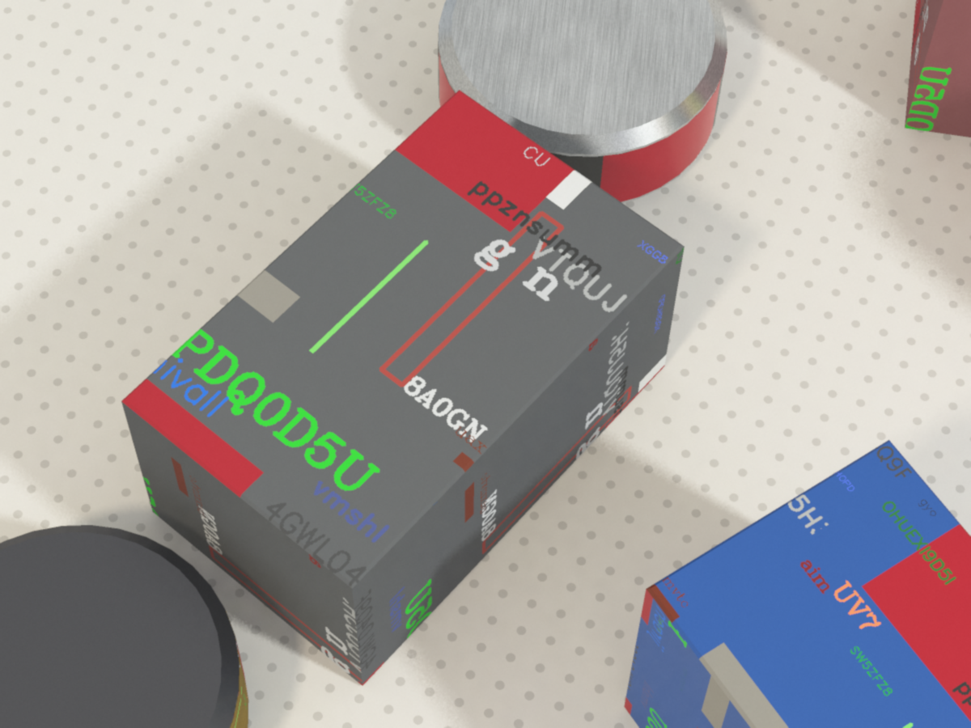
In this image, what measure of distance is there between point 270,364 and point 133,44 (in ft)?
0.569

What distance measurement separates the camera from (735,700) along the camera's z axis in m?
0.473

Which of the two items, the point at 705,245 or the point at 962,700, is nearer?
the point at 962,700

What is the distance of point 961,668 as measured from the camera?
0.477m

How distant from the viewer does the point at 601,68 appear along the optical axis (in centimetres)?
61.3

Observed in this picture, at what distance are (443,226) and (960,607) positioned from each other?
0.164 metres

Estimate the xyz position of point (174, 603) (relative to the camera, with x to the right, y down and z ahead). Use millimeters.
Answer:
(-77, 60, 528)

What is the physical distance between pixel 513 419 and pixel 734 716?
0.094m

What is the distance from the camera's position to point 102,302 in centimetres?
61.3

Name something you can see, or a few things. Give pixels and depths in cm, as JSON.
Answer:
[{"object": "box", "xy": [406, 381], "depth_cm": 52.7}]

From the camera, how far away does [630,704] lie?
0.545 meters

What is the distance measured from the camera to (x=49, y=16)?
2.182 ft

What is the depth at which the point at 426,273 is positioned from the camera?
1.782 ft

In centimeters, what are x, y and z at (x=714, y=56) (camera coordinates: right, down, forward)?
(6.6, -8.9, 61.6)

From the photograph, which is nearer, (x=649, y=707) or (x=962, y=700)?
(x=962, y=700)

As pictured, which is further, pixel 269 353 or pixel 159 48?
pixel 159 48

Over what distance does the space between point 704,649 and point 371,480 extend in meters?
0.092

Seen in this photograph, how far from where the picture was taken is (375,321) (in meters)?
0.536
